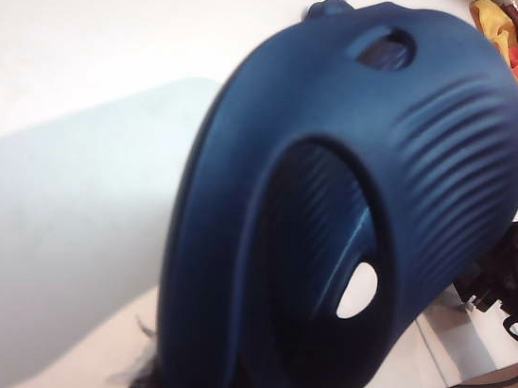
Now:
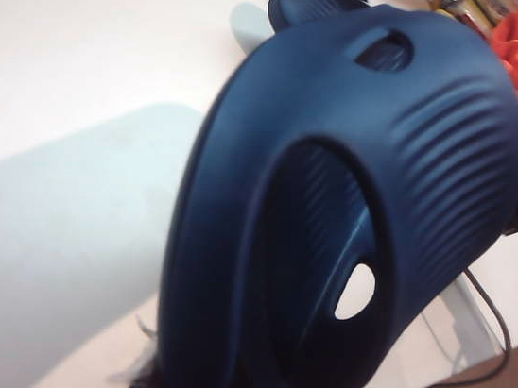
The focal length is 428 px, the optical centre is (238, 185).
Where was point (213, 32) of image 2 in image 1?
[250, 6]
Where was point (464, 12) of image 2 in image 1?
[510, 2]
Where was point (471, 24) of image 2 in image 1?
[516, 15]
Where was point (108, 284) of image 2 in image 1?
[132, 259]
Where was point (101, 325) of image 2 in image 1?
[123, 299]
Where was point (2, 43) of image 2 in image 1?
[37, 4]
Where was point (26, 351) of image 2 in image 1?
[48, 320]
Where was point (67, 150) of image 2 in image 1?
[97, 119]
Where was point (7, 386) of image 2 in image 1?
[26, 354]
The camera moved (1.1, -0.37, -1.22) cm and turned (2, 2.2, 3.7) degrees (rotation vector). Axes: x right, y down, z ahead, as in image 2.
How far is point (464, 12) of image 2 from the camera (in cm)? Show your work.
Same point in image 1: (510, 2)
Lens distortion: small
Corrected for the turn = (510, 2) rotated by (-2, -2.2, -3.7) degrees = (472, 7)
Disparity in x = 472 - 464 = 8 px, too small to triangulate
Depth: about 84.6 cm
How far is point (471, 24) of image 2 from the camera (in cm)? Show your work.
Same point in image 1: (516, 15)
Lens distortion: small
Corrected for the turn = (516, 15) rotated by (-2, -2.2, -3.7) degrees = (479, 19)
Disparity in x = 479 - 471 = 8 px, too small to triangulate
Depth: about 84.7 cm
